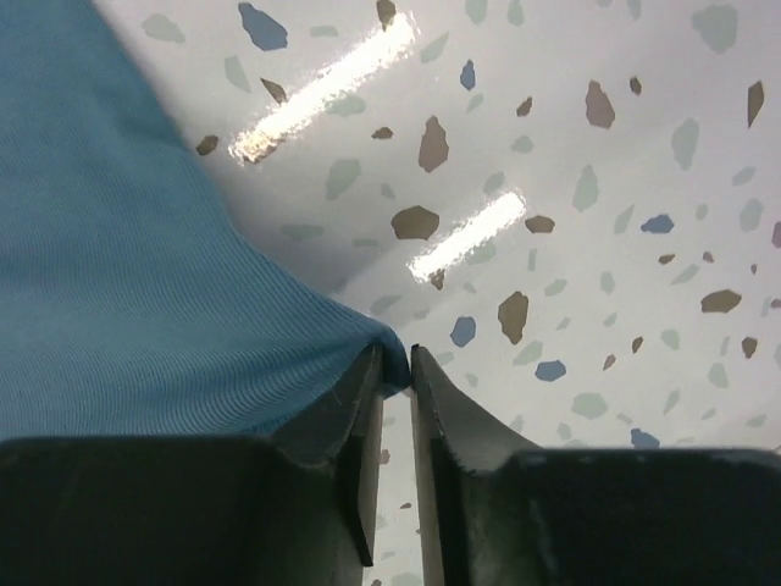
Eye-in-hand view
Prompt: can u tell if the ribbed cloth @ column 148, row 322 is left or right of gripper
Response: left

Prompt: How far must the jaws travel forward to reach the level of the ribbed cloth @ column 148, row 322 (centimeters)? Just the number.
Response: 4

